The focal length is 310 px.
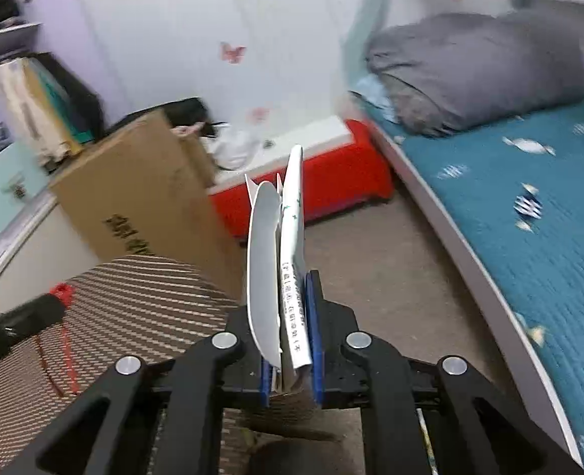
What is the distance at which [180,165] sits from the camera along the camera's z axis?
1.14 m

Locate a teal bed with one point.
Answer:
(567, 235)

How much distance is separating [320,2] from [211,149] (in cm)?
88.1

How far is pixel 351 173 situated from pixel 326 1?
83.9cm

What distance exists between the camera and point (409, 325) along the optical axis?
0.96m

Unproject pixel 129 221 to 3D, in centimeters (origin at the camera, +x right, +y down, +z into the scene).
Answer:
(-57.9, -4.5, 100.8)

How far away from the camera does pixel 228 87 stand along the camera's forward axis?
1.40 meters

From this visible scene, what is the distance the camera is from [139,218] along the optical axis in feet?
3.29

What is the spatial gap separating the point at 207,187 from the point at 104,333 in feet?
3.54

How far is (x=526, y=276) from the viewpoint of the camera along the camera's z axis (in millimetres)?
466

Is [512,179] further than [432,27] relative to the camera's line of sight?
No

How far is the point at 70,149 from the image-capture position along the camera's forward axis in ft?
3.40

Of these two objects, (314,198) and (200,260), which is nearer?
(200,260)

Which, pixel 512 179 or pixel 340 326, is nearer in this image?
pixel 340 326

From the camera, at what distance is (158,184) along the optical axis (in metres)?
0.94

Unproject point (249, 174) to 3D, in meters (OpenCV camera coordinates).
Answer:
(-0.190, -0.279, 1.362)

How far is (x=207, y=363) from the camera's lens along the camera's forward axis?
72 millimetres

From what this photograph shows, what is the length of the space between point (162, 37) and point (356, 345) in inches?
64.30
